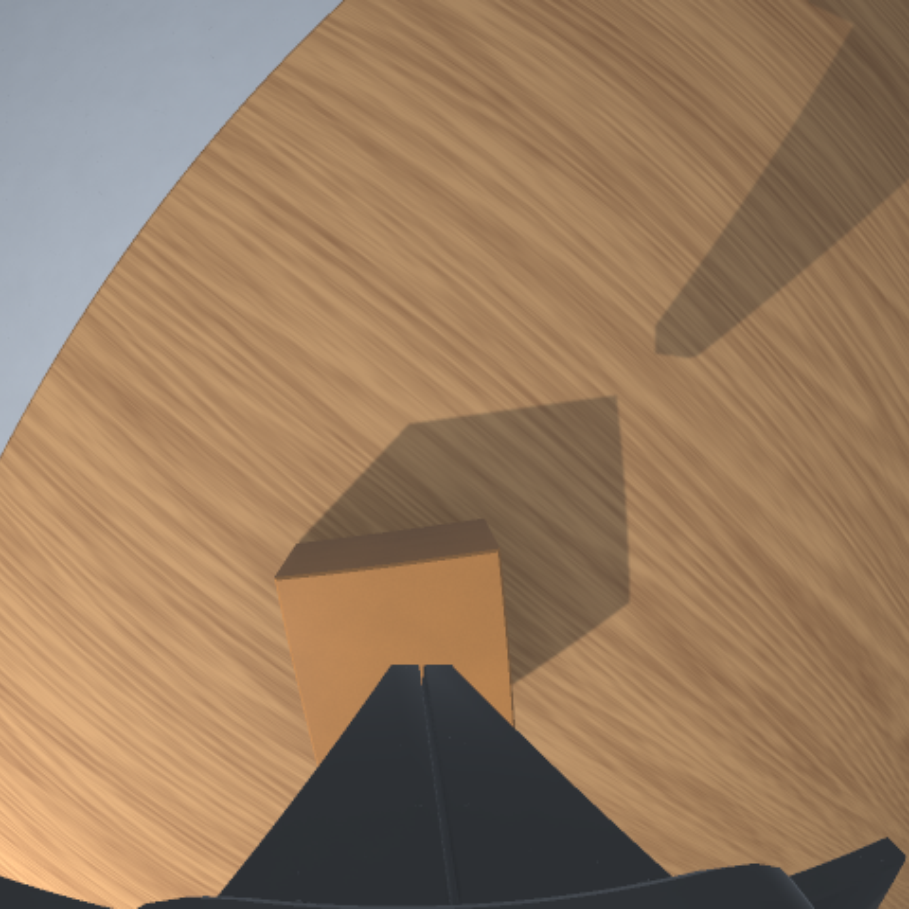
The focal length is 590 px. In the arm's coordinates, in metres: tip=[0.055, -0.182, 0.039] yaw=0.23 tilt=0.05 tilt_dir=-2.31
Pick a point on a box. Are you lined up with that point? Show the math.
Box: at (392, 616)
Where the gripper would land: (418, 624)
Error right in the image ≈ -0.008 m
Error up in the image ≈ 0.002 m
Image right, in the arm's axes = (cos(yaw), sin(yaw)) = (cos(0.23), sin(0.23)) = (0.974, 0.228)
Image up, in the arm's axes = (-sin(yaw), cos(yaw)) = (-0.228, 0.974)
Move = error right * image right + error up * image up = -0.008 * (0.974, 0.228) + 0.002 * (-0.228, 0.974) = (-0.008, 0.000) m
Goal = tip + move = (0.055, -0.182) + (-0.008, 0.000) = (0.047, -0.182) m
Distance to move = sqrt((-0.008)^2 + 0.000^2) = 0.008 m
Lined up (within 0.02 m)? 0.008 < 0.02, so yes
